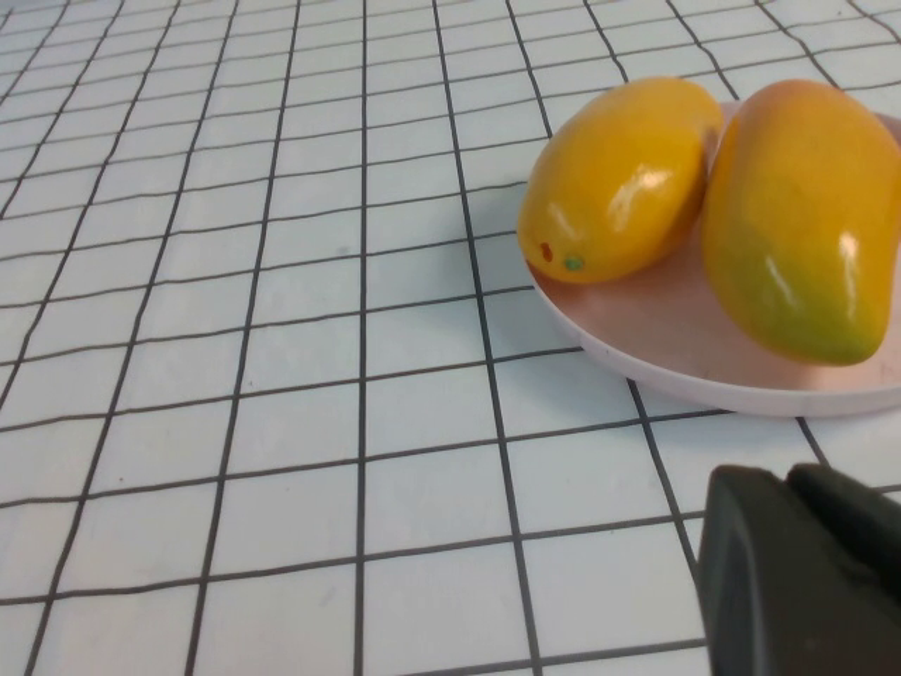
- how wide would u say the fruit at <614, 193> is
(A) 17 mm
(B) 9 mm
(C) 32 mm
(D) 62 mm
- D
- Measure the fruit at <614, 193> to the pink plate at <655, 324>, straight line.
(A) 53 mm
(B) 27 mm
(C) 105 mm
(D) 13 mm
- A
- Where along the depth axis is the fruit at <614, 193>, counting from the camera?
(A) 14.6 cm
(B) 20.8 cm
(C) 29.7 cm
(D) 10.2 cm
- C
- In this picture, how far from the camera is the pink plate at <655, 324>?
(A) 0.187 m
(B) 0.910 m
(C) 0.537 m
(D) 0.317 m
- D
